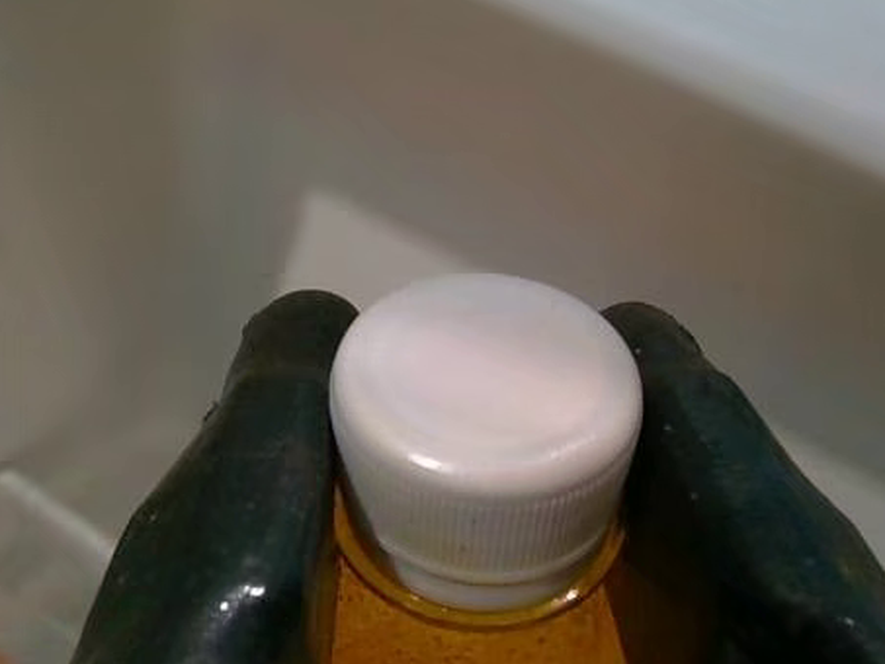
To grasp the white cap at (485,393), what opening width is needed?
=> 2.6 centimetres.
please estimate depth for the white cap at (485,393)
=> 6.9 centimetres.
